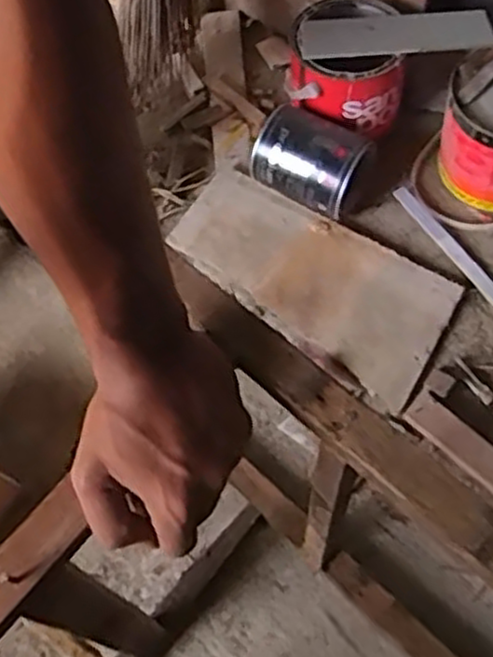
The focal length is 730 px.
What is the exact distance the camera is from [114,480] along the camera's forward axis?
1.317 ft

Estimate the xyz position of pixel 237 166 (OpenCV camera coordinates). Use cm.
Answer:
(-1.3, -21.8, 96.2)

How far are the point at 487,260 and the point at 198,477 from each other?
2.034 feet

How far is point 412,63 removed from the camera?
0.971 meters

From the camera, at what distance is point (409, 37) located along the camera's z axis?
33.81 inches

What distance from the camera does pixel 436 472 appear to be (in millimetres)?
411

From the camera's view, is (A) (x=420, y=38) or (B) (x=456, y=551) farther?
(A) (x=420, y=38)

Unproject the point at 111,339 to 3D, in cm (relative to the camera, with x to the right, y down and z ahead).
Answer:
(-6.6, 0.4, 36.5)

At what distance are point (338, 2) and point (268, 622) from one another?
720mm

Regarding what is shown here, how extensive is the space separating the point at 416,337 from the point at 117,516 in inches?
20.72

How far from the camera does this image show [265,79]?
3.405ft

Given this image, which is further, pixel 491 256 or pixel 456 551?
pixel 491 256

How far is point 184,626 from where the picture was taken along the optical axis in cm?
76.7

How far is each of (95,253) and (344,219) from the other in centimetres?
66.3

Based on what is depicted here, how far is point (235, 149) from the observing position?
3.213 feet

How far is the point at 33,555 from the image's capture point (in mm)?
410

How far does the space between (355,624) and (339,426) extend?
39.8 centimetres

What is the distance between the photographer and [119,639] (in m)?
0.619

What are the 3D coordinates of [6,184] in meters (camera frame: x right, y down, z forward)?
(-0.094, -0.056, 0.282)

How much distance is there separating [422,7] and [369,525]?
0.625 metres
